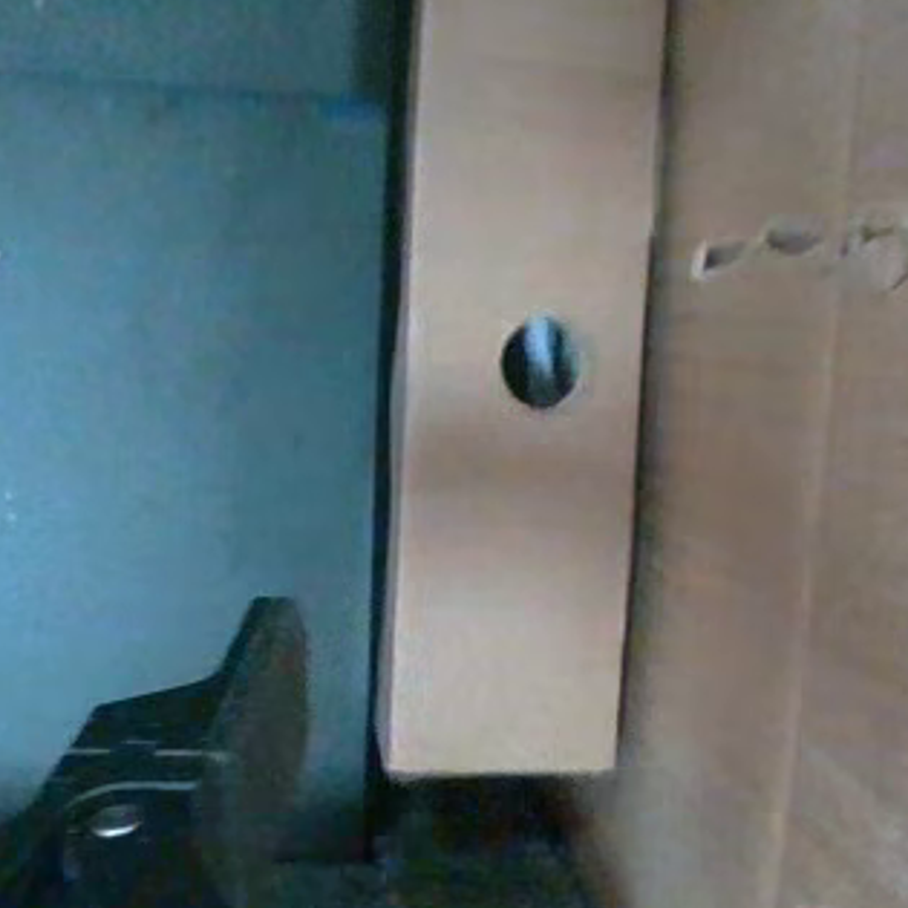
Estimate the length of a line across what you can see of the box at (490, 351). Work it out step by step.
Real span ≈ 4.7 cm
Endpoints: (399, 346), (638, 361)
Span in the image = √((638 - 399)² + (361 - 346)²) = 239 px
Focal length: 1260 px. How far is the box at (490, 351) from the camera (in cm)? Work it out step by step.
Distance from the camera = focal length × real span / span in the image = 1260 × 4.7 / 239 = 24.8 cm
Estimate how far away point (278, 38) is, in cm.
25.4
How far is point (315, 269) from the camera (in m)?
0.272
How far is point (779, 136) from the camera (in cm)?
20.1
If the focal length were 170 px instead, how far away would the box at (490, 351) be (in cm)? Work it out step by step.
Distance from the camera = focal length × real span / span in the image = 170 × 4.7 / 239 = 3.3 cm
